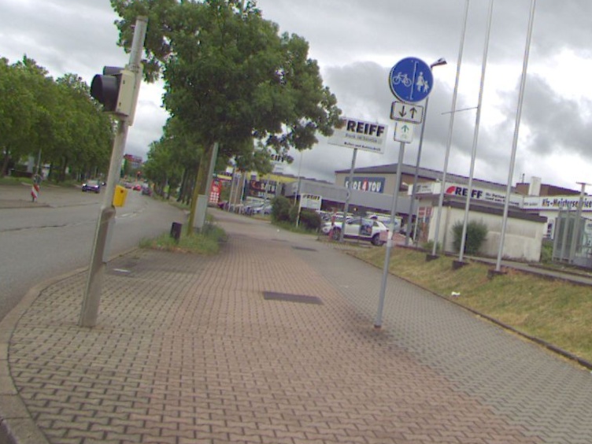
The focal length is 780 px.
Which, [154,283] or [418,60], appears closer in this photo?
[418,60]

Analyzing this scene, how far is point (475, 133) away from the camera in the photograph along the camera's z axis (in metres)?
20.3

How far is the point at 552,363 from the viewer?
29.2 ft

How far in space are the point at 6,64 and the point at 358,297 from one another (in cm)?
6703

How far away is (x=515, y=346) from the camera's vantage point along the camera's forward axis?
392 inches

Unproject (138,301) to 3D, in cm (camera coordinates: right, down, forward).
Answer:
(-192, 95, 1002)

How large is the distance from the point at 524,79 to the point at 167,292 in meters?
9.88

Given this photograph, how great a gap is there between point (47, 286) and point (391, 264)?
53.5 feet

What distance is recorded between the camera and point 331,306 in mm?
12060

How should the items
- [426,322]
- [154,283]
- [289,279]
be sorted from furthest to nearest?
[289,279], [154,283], [426,322]

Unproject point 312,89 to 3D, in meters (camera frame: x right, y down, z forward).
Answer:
(0.64, -4.62, 28.11)

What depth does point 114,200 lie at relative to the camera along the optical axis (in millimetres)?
8043

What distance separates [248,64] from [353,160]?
61.9 feet

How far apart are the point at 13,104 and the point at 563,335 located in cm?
6717

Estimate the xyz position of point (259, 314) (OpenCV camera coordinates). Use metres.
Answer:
(-0.44, 1.14, 10.21)

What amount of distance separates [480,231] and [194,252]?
56.5 ft

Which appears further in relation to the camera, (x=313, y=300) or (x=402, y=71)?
(x=313, y=300)

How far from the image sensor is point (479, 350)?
9.25 meters

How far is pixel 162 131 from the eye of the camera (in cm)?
5476

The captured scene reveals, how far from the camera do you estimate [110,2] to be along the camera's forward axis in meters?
30.3

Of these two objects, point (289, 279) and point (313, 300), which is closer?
point (313, 300)

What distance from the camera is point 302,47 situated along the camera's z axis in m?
29.3

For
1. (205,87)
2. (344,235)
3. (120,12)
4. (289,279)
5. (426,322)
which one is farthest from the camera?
(344,235)
